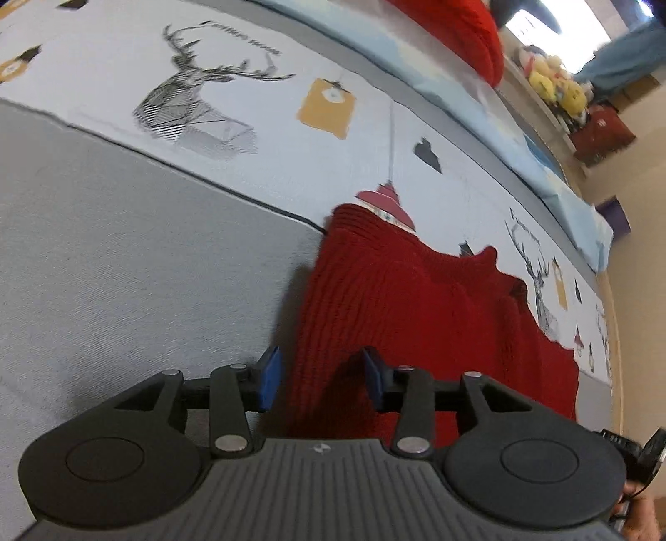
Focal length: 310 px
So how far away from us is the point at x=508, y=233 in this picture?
483 millimeters.
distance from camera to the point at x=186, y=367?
178 millimeters.
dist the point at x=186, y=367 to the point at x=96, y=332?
65 millimeters.
